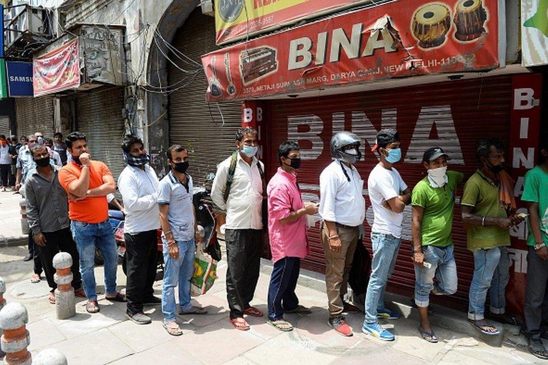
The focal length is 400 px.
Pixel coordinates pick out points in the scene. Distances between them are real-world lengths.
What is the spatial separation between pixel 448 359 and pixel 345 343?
89cm

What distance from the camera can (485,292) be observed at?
3.67 m

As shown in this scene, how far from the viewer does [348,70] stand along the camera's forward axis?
4301mm

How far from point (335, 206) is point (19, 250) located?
656 cm

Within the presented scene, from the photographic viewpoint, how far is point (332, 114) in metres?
5.36

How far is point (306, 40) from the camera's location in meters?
4.75

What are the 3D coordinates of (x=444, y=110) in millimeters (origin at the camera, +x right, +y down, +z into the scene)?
(1873, -790, 4340)

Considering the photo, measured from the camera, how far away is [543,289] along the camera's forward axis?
11.3 ft

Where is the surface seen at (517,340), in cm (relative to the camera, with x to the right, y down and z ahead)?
(221, 143, 359)

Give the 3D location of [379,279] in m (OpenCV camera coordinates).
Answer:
(1.01, 0.93, 3.79)

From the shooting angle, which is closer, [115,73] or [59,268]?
[59,268]

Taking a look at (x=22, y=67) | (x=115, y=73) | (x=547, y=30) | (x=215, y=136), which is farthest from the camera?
(x=22, y=67)

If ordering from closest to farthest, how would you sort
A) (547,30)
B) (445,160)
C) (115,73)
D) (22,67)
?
(547,30) < (445,160) < (115,73) < (22,67)

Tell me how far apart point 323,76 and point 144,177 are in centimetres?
229

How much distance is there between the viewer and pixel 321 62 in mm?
4570

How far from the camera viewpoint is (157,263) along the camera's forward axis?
17.0 ft

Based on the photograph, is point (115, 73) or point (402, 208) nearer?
point (402, 208)

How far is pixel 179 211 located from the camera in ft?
13.1

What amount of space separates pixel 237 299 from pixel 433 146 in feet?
8.95

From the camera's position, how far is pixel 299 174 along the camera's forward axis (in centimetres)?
584

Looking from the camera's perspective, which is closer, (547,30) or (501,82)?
(547,30)

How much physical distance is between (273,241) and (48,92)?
369 inches

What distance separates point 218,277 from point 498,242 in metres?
3.64
